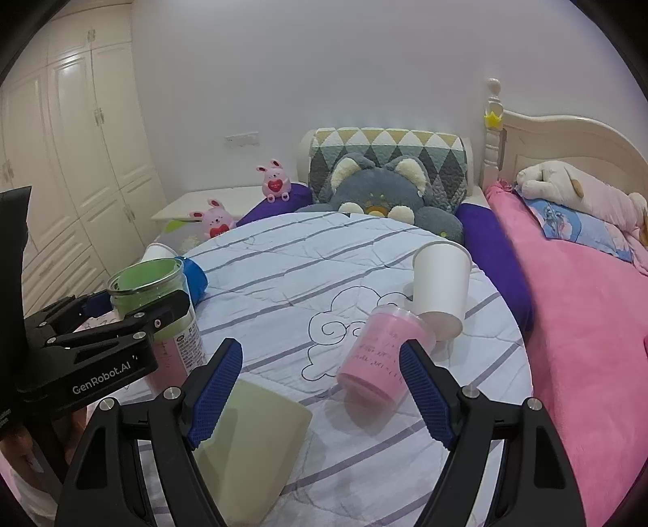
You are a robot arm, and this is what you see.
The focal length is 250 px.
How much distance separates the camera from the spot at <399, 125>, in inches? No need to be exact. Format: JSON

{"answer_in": 37}

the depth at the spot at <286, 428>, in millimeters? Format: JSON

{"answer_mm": 135}

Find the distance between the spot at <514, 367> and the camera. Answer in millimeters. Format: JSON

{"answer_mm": 184}

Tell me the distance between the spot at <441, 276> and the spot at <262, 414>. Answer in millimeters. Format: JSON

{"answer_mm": 196}

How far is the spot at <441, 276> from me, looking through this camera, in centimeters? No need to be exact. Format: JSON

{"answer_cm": 22}

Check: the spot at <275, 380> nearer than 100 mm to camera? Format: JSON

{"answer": false}

